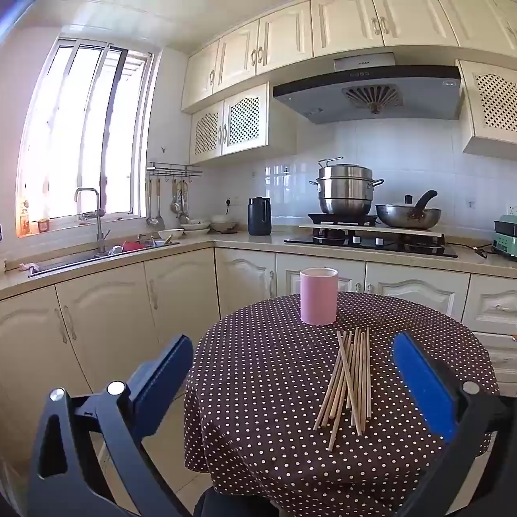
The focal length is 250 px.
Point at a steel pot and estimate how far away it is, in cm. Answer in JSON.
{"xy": [346, 191], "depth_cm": 107.8}
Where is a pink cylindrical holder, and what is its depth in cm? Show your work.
Location: (318, 295)
Endpoints: (300, 295), (337, 296)
Size in the image = √((337 - 300)² + (296 - 295)²) = 37 px
True size ≈ 8.0 cm
Distance from the camera = focal length · true size / size in the image = 250 · 8.0 / 37 = 54.1 cm
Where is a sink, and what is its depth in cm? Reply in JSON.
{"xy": [103, 250], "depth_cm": 106.8}
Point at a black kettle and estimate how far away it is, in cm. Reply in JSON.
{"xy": [259, 216], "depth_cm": 142.2}
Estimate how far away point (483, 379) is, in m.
0.270
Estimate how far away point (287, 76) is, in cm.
112.3
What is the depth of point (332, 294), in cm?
51.2
